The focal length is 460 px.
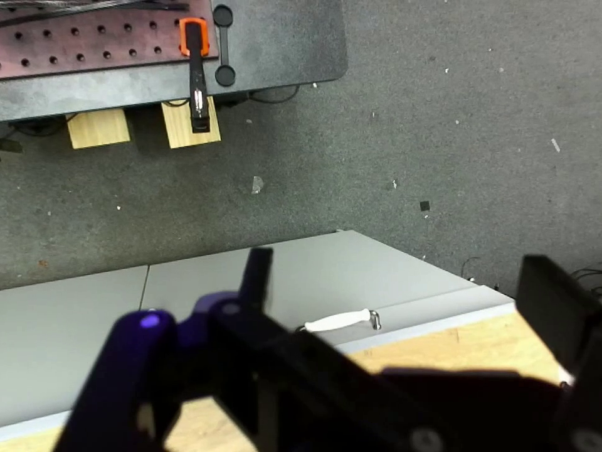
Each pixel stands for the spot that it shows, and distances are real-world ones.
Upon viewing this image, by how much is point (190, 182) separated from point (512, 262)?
1.13m

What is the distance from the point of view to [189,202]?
129.2cm

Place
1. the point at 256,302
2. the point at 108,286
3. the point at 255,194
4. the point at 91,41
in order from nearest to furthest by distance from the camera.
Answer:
the point at 256,302
the point at 91,41
the point at 108,286
the point at 255,194

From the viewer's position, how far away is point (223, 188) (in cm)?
131.0

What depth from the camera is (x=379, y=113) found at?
1397mm

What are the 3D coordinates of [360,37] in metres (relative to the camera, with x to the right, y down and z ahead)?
(0.174, -0.551, 1.346)

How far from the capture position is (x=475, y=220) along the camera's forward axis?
1.55 meters

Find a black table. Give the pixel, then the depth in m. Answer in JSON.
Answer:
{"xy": [285, 51], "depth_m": 0.500}

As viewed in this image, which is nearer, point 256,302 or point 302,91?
point 256,302

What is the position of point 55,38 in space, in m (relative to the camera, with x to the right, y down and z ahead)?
(-0.233, -0.177, 0.436)

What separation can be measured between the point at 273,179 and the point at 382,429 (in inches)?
50.69

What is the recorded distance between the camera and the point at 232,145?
4.252 feet

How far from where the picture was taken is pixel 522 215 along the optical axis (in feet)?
5.26

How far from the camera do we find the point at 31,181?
1179mm

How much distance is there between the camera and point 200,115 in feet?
1.58

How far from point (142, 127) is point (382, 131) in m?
0.70

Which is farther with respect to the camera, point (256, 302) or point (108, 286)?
point (108, 286)

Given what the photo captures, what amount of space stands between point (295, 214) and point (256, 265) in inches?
48.73
